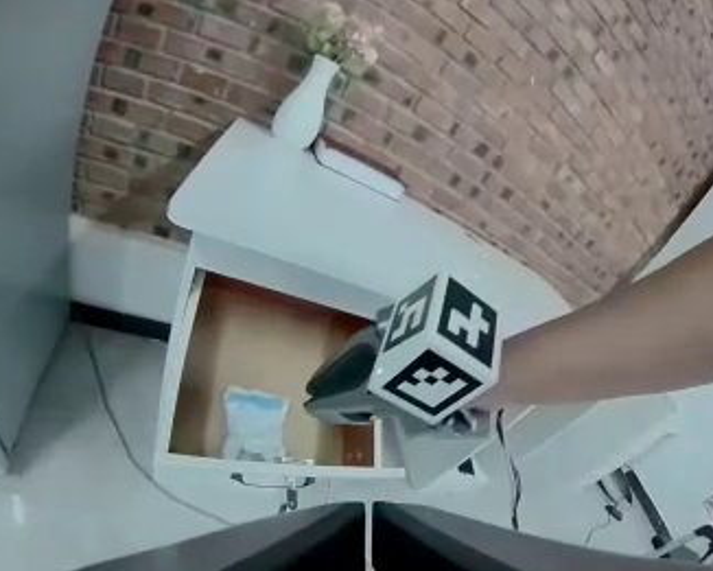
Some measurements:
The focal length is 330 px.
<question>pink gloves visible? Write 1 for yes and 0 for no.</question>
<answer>0</answer>
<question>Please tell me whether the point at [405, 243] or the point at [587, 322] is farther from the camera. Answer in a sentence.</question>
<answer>I think the point at [405, 243].</answer>
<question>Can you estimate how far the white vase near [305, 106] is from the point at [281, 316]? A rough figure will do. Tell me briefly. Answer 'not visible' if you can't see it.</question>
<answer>Just about 53 cm.</answer>
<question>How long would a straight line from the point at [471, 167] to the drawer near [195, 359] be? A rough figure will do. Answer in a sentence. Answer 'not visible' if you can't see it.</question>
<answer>I get 105 cm.</answer>
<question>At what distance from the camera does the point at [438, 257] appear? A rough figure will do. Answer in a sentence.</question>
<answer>It's roughly 72 cm from the lens.</answer>
